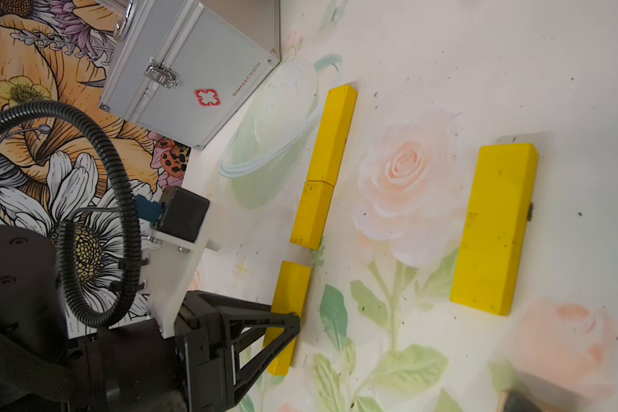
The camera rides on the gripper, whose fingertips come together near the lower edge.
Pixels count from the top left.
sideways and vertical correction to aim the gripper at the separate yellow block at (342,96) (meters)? left by 0.002 m and up by 0.047 m
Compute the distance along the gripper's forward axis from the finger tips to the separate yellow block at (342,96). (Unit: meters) 0.274 m
